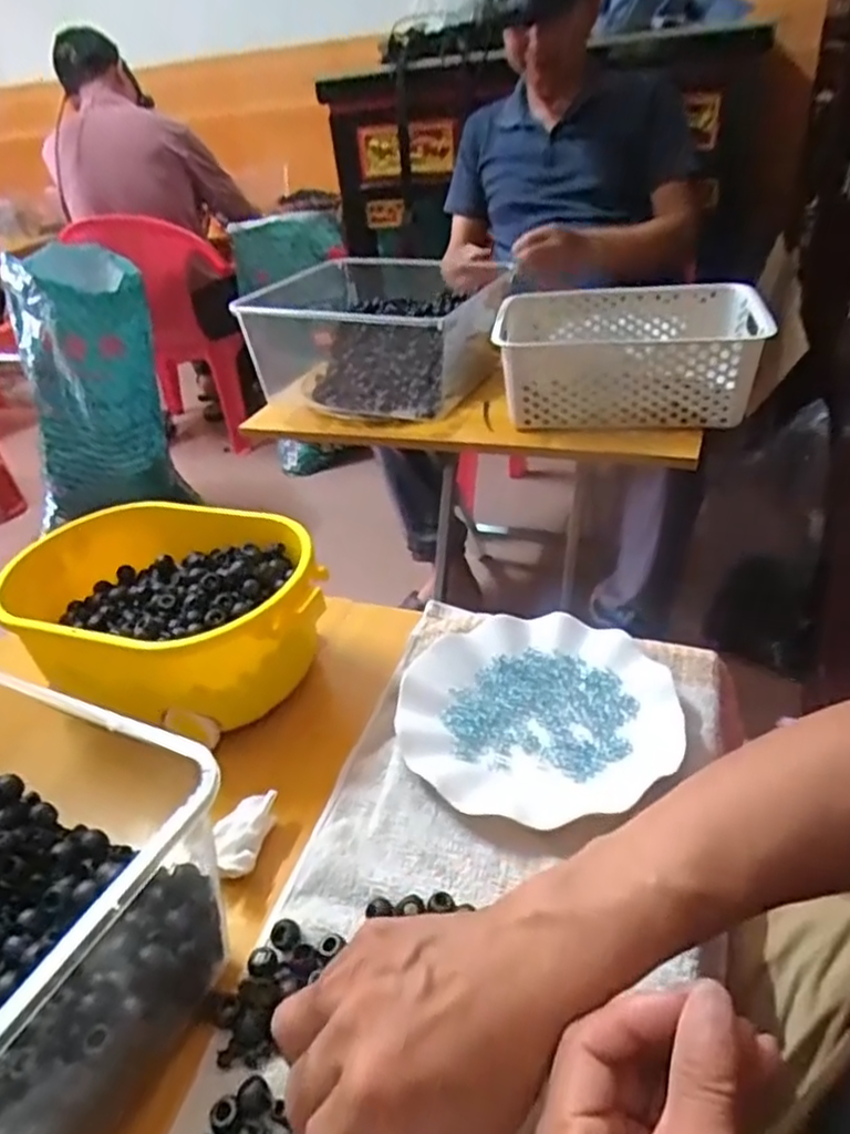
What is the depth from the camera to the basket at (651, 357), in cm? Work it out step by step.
Edge pixels: (491, 336), (776, 332)
Real span across the view ≈ 36.0 cm
Span in the image = sqrt((776 - 491)^2 + (336 - 332)^2) = 285 px
Focal length ≈ 750 px
Depth = focal length * real span / span in the image = 750 * 36.0 / 285 = 94.7 cm
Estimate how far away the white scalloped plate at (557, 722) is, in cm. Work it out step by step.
Edge pixels: (393, 722), (685, 722)
Real span across the view ≈ 20.0 cm
Span in the image = 685 - 393 = 292 px
Depth = focal length * real span / span in the image = 750 * 20.0 / 292 = 51.4 cm
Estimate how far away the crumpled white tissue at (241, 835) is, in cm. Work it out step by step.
Edge pixels: (269, 790), (228, 880)
Real span across the view ≈ 5.9 cm
Span in the image = sqrt((269 - 228)^2 + (880 - 790)^2) = 99 px
Depth = focal length * real span / span in the image = 750 * 5.9 / 99 = 44.7 cm
